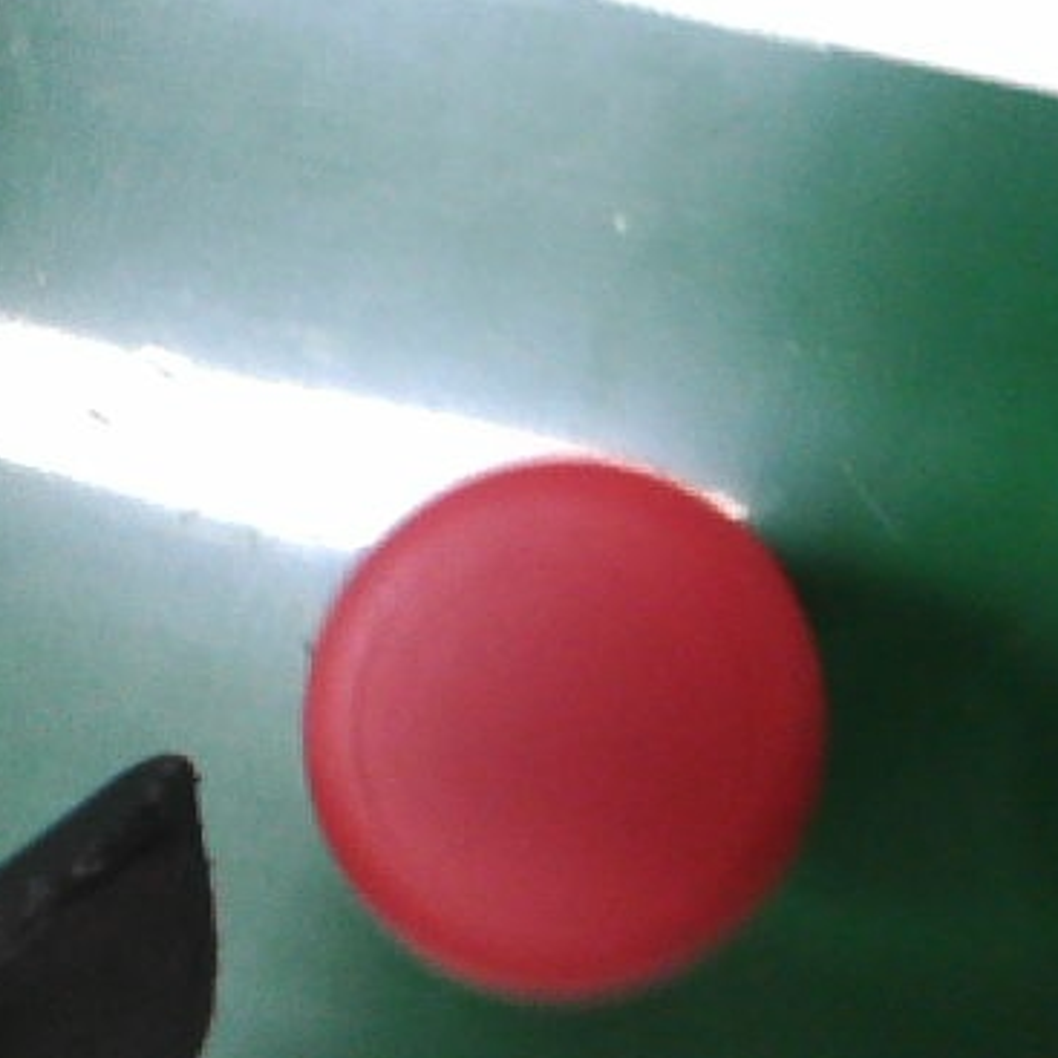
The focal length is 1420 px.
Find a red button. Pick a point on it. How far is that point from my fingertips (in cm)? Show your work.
Where the fingertips would meet: pixel (698, 858), depth: about 11.7 cm
Red button: pixel (566, 701), depth: about 11.1 cm
Ahead = object depth - fingertip depth = 11.1 - 11.7 = -0.6 cm
Right of the fingertips: about -1.0 cm
Down from the fingertips: about -1.4 cm
Distance = sqrt(ahead^2 + right^2 + down^2) = sqrt((-0.6)^2 + (-1.0)^2 + (-1.4)^2) = 1.8 cm
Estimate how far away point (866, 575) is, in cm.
17.7
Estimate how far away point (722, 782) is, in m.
0.11
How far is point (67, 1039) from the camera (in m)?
0.09
